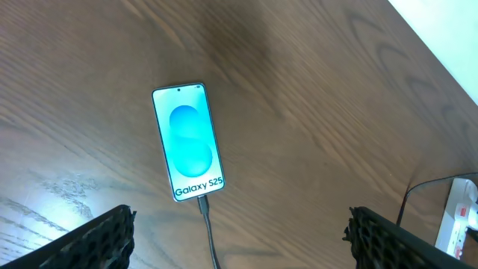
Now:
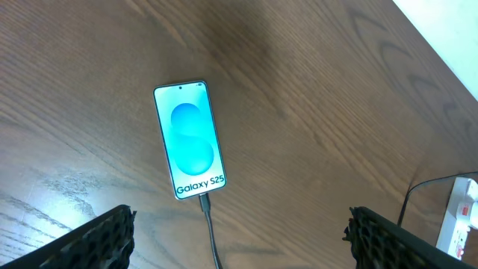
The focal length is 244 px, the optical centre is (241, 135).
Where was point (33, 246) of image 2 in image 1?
[31, 249]
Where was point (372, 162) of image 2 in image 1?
[370, 163]
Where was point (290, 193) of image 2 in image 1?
[288, 195]
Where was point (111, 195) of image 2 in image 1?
[110, 197]
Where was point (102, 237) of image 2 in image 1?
on the gripper
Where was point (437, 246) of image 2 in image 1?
[436, 246]
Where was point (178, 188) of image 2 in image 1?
[176, 190]
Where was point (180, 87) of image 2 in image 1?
[178, 89]
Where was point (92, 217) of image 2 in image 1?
[90, 218]
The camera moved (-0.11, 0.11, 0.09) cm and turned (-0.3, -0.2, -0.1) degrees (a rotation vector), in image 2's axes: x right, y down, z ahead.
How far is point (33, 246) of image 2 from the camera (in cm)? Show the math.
Match in image 1: (31, 249)
Lens distortion: small
Without the rotation = (31, 249) rotated by (0.3, 0.2, 0.1) degrees = (33, 247)
Disparity in y = 247 - 246 = 1 px, too small to triangulate
Depth by eye: about 25.4 cm
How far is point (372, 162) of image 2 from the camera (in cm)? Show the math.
Match in image 1: (370, 163)
Lens distortion: small
Without the rotation = (370, 163) rotated by (0.3, 0.2, 0.1) degrees = (371, 162)
Disparity in x = 371 - 372 = -1 px, too small to triangulate
Depth by eye: about 45.7 cm
